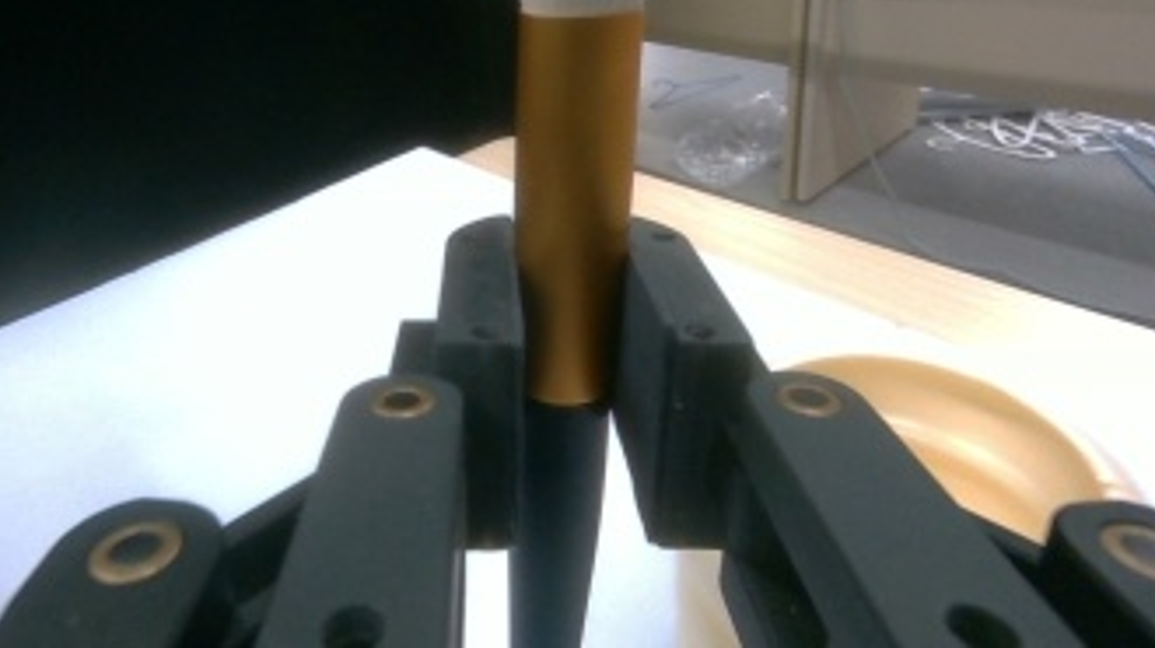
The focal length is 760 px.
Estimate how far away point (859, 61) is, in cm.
159.8
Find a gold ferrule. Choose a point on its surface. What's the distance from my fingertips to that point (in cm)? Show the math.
Where the fingertips would meet: pixel (548, 286), depth ≈ 11.2 cm
Gold ferrule: pixel (579, 50), depth ≈ 8.5 cm
Ahead = object depth − fingertip depth = 8.5 − 11.2 = -2.7 cm
Right of the fingertips ≈ 0.1 cm
Down from the fingertips ≈ -2.8 cm
Total distance = √(ahead² + right² + down²) = √((-2.7)² + 0.1² + (-2.8)²) = 3.9 cm
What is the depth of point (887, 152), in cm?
203.3
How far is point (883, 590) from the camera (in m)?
0.049
